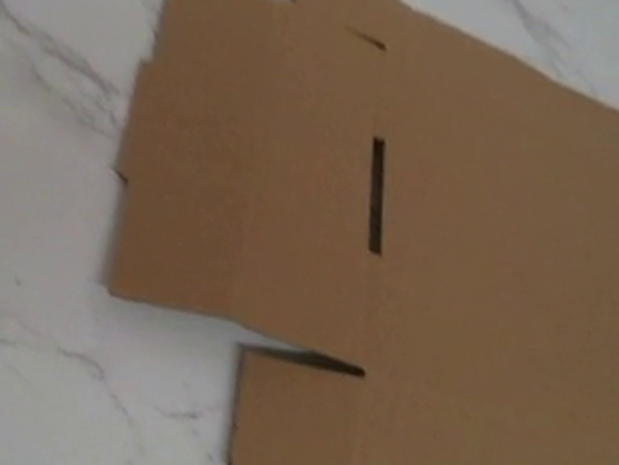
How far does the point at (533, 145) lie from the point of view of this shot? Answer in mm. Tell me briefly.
The point at (533, 145) is at a depth of 436 millimeters.
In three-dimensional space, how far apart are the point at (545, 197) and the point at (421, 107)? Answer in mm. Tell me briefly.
The distance separating the point at (545, 197) and the point at (421, 107) is roughly 85 millimeters.
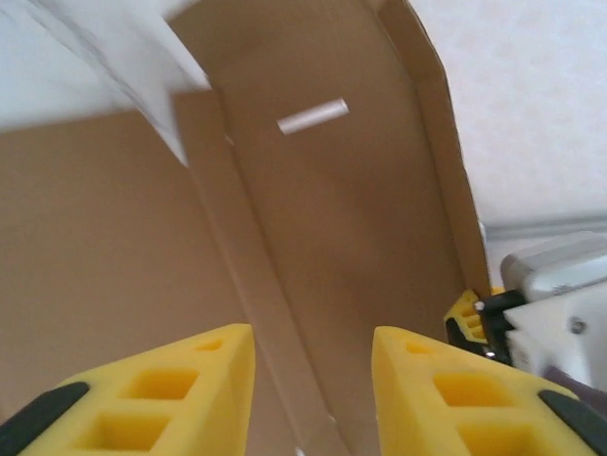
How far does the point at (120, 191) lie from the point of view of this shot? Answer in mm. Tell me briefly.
The point at (120, 191) is at a depth of 265 millimeters.
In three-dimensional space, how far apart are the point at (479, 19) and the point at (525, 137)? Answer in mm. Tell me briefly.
The distance separating the point at (479, 19) and the point at (525, 137) is roughly 235 millimeters.
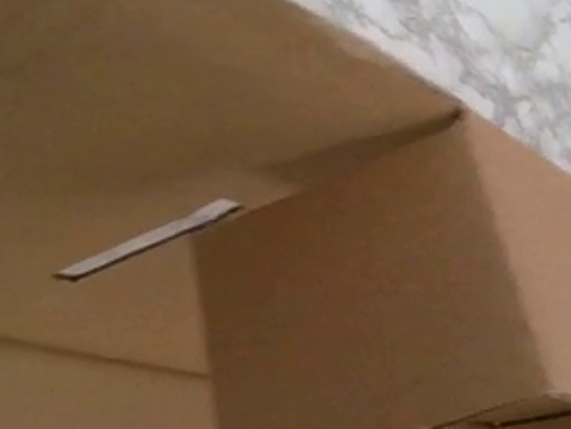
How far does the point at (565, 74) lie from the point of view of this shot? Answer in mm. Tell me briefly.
The point at (565, 74) is at a depth of 552 millimeters.
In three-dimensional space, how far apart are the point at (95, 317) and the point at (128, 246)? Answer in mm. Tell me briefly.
The distance separating the point at (95, 317) and the point at (128, 246) is roughly 56 millimeters.
